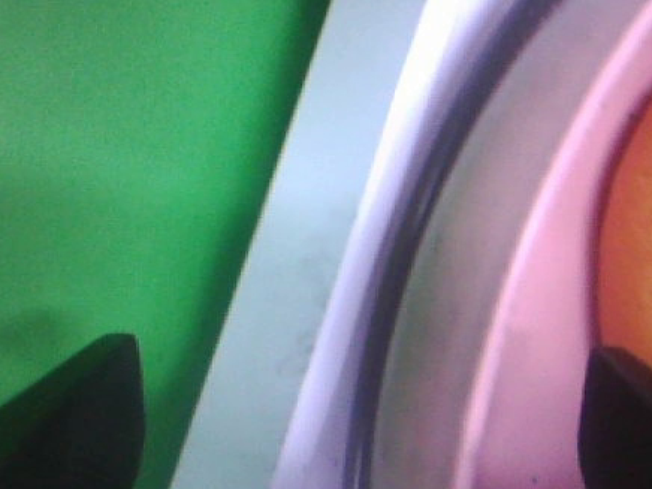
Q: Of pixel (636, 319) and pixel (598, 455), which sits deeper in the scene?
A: pixel (636, 319)
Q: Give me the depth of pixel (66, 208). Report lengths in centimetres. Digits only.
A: 14.5
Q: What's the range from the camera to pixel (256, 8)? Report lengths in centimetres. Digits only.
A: 16.2
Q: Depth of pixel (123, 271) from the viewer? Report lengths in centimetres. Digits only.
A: 15.5
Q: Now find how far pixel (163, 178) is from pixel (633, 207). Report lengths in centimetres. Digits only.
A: 9.9
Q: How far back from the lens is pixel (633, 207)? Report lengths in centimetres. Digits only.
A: 15.6
